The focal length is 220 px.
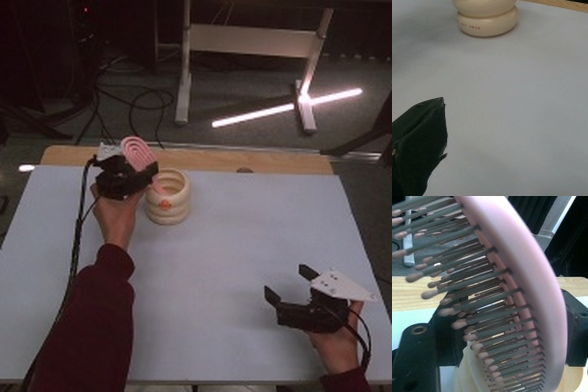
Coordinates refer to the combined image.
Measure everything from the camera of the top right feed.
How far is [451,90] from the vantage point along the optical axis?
267mm

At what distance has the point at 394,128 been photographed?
0.233 ft

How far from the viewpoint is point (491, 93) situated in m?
0.254

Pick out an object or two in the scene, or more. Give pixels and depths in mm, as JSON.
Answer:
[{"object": "cup", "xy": [486, 6], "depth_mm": 317}]

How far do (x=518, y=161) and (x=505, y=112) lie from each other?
0.058 meters

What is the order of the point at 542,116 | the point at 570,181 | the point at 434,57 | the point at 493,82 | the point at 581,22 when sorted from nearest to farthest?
the point at 570,181 < the point at 542,116 < the point at 493,82 < the point at 434,57 < the point at 581,22

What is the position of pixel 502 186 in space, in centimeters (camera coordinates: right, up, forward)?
(1.0, -6.9, 17.3)

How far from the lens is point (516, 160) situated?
18.7 cm

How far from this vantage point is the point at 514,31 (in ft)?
1.181

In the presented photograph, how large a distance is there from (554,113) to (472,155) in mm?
91

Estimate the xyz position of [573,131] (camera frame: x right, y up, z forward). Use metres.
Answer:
(0.078, -0.031, 0.201)

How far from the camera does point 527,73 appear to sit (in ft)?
0.894

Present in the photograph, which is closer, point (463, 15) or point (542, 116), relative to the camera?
point (542, 116)

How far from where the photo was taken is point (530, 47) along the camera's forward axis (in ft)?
1.042

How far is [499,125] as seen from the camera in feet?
0.718

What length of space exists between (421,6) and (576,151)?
44.2 cm

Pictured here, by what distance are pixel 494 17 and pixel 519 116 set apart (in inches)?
7.04

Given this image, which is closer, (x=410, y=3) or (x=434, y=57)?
(x=434, y=57)
